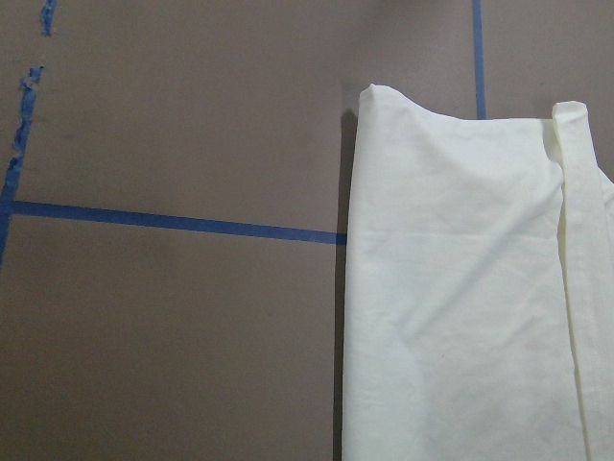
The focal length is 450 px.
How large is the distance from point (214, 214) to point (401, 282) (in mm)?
164

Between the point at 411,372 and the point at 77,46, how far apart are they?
381 millimetres

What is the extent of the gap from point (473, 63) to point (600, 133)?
0.157 metres

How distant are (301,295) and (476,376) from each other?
0.163 meters

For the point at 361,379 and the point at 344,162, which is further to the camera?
the point at 344,162

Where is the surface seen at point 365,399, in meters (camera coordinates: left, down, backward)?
(-0.045, 0.131, -0.352)

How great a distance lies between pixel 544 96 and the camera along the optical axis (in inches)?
18.20

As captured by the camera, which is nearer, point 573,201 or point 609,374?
point 609,374

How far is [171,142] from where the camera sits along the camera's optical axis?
0.364 meters

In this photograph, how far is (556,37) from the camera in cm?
48.4

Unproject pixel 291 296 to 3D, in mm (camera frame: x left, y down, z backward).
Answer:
(13, 51, -360)

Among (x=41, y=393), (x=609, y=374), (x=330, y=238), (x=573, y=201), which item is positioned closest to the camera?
(x=41, y=393)

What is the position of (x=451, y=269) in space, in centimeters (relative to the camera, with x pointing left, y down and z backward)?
(-12.5, 3.2, -38.9)

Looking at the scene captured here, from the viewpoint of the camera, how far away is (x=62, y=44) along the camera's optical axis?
1.187ft

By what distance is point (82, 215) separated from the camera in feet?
1.108

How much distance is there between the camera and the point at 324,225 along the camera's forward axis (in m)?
0.379

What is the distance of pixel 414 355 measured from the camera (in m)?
0.366

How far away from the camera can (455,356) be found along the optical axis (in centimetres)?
37.5

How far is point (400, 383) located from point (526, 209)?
20.5 centimetres

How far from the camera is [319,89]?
40.5 cm

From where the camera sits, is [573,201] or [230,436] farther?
[573,201]

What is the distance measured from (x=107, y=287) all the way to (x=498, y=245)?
1.087 feet

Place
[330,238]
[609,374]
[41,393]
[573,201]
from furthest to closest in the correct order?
[573,201] > [609,374] > [330,238] > [41,393]
